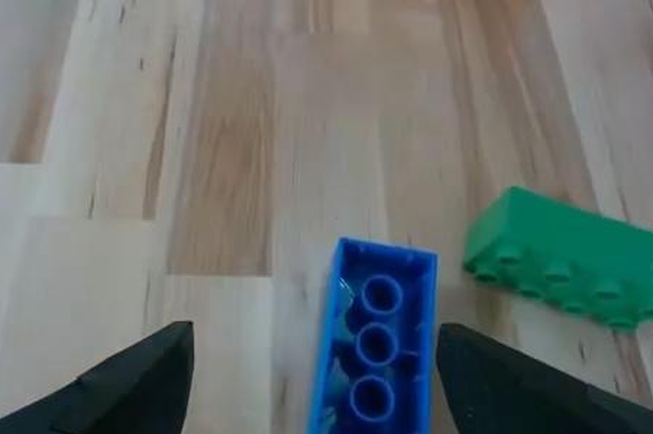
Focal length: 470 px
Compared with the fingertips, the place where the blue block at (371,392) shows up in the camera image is lower.
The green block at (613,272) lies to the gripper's right.
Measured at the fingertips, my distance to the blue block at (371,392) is 36 mm.
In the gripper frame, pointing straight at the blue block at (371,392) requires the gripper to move down.
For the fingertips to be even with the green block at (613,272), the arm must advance 38 mm.
